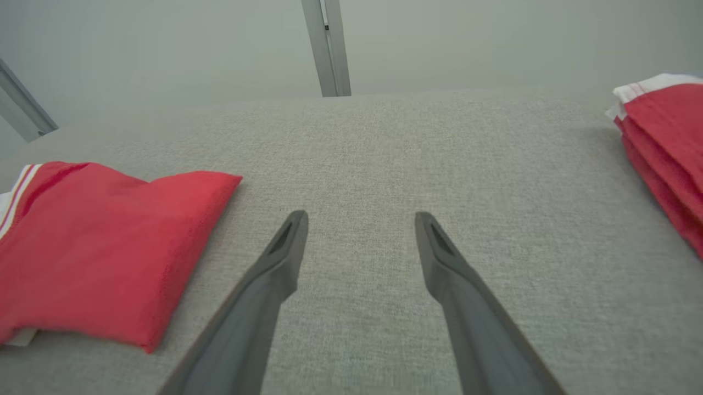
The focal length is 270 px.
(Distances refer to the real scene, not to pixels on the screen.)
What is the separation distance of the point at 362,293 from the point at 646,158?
0.708ft

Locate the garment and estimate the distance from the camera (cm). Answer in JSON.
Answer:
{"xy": [104, 241], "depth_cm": 17.2}

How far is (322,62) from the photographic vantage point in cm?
62.9

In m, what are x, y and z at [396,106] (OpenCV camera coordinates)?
(0.055, -0.106, 0.327)

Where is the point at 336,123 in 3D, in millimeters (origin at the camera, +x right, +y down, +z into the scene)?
(-15, -82, 312)

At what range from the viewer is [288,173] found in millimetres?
250

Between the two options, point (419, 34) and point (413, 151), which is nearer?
point (413, 151)

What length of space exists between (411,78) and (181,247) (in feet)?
1.95

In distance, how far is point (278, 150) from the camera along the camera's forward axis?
0.940 feet

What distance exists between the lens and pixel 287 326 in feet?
0.49

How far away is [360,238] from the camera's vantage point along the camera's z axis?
181 mm

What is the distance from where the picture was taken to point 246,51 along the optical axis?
635 millimetres

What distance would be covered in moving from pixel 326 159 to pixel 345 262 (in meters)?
0.12

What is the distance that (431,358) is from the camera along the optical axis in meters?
0.13

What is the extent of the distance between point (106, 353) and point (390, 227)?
0.19 metres

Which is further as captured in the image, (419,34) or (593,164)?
(419,34)

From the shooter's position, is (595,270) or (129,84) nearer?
(595,270)

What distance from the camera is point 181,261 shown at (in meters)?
0.17
